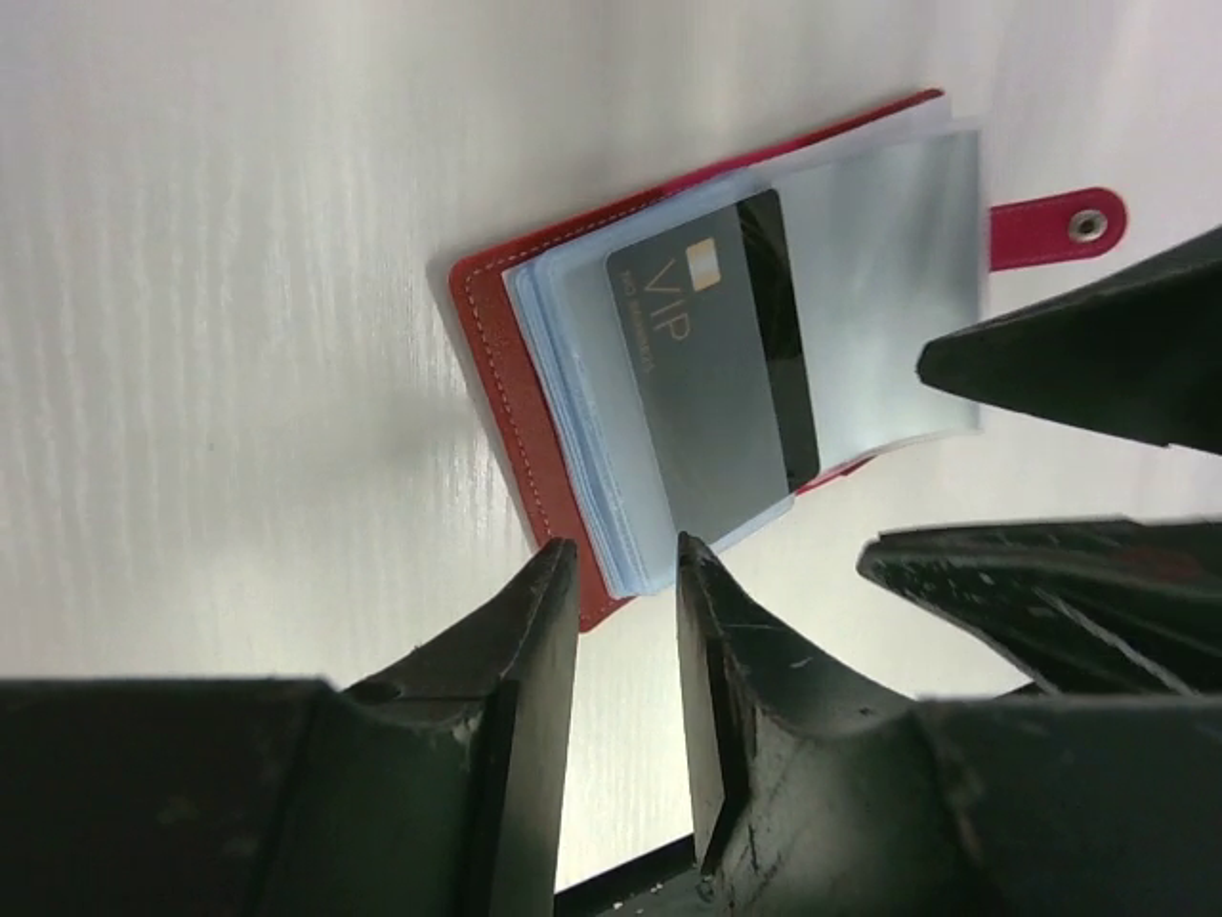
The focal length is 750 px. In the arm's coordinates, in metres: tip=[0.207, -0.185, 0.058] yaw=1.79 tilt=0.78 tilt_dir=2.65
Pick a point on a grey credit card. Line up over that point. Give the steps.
Grey credit card: pixel (694, 323)
Spot straight below the gripper: (530, 491)
Error right in the image ≈ 0.042 m
Error up in the image ≈ 0.039 m
Image right, in the arm's axes = (cos(yaw), sin(yaw)) = (cos(1.79), sin(1.79)) = (-0.217, 0.976)
Image up, in the arm's axes = (-sin(yaw), cos(yaw)) = (-0.976, -0.217)
Move = error right · image right + error up · image up = 0.042 · (-0.217, 0.976) + 0.039 · (-0.976, -0.217) = (-0.047, 0.033) m
Goal = tip + move = (0.207, -0.185) + (-0.047, 0.033) = (0.160, -0.152) m
Distance to move = √((-0.047)² + 0.033²) = 0.057 m
Lined up to begin with (within 0.02 m)? 0.057 ≥ 0.02, so no
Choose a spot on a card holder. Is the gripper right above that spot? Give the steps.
Card holder: pixel (1028, 234)
Spot straight below the gripper: (530, 491)
Error right in the image ≈ 0.168 m
Error up in the image ≈ 0.059 m
Image right, in the arm's axes = (cos(yaw), sin(yaw)) = (cos(1.79), sin(1.79)) = (-0.217, 0.976)
Image up, in the arm's axes = (-sin(yaw), cos(yaw)) = (-0.976, -0.217)
Move = error right · image right + error up · image up = 0.168 · (-0.217, 0.976) + 0.059 · (-0.976, -0.217) = (-0.094, 0.151) m
Goal = tip + move = (0.207, -0.185) + (-0.094, 0.151) = (0.113, -0.034) m
Distance to move = √((-0.094)² + 0.151²) = 0.178 m
Lined up (within 0.02 m)? 0.178 ≥ 0.02, so no
